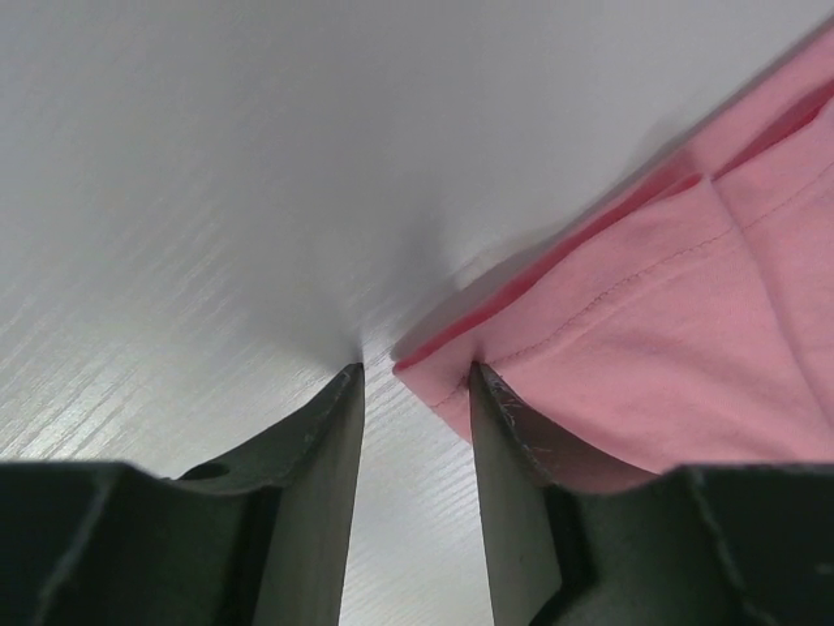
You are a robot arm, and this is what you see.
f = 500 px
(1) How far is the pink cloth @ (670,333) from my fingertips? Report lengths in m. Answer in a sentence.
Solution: The distance from the fingertips to the pink cloth @ (670,333) is 0.080m.
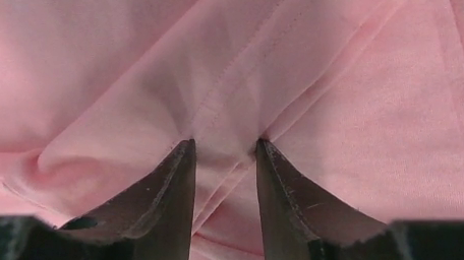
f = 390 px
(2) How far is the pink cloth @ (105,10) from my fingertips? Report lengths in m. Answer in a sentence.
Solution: The distance from the fingertips to the pink cloth @ (105,10) is 0.066m.
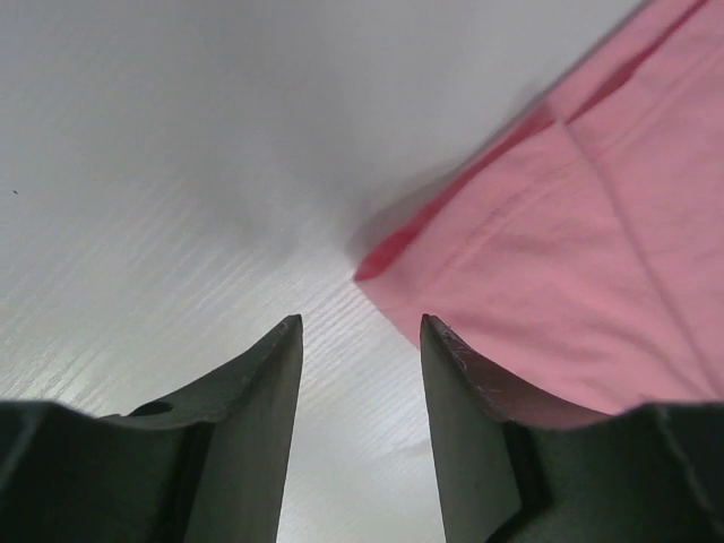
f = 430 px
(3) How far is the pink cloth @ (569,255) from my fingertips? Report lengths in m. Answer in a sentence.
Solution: The distance from the fingertips to the pink cloth @ (569,255) is 0.099m.
